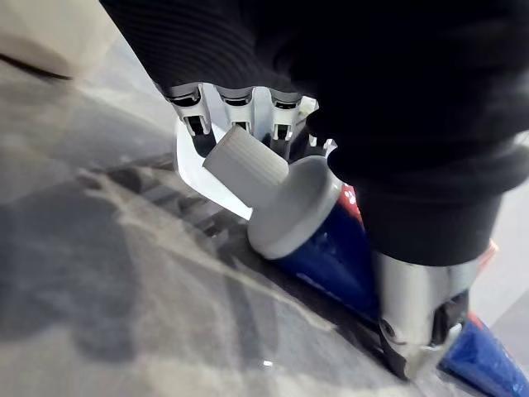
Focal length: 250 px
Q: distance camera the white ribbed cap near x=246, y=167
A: About 11.8 centimeters.
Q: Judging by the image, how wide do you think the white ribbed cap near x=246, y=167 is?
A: About 2.8 centimeters.
